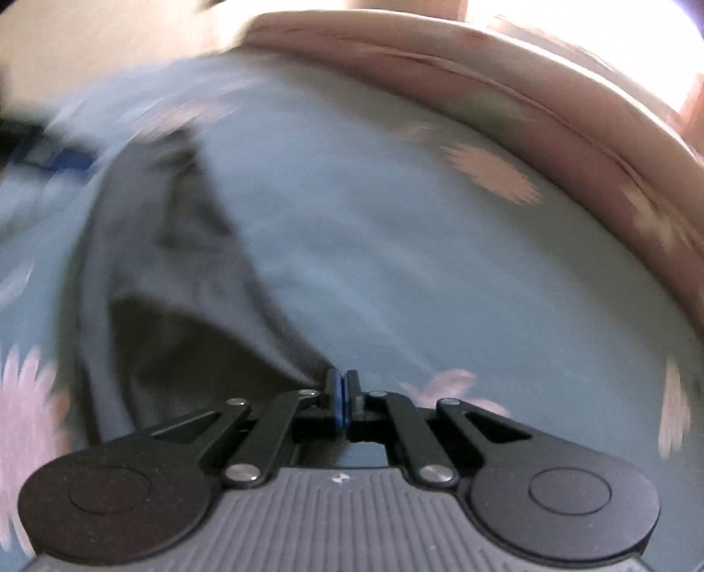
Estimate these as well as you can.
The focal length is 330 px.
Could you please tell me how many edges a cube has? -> Twelve edges
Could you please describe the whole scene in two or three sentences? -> A dark grey piece of fabric, possibly a garment, lies on a blue surface patterned with pale pink and peach flowers. A black and grey gripper reaches in from the bottom of the view, with its tips at the edge of the fabric. A pinkish padded-looking border runs along the upper right, with bright light behind it.
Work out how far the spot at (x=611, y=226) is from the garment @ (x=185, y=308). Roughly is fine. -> 59 cm
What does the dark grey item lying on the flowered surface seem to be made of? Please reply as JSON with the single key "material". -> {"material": "fabric"}
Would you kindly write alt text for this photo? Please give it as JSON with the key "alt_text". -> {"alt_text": "A black and grey gripper at the edge of a dark grey cloth on a blue, flower-patterned surface."}
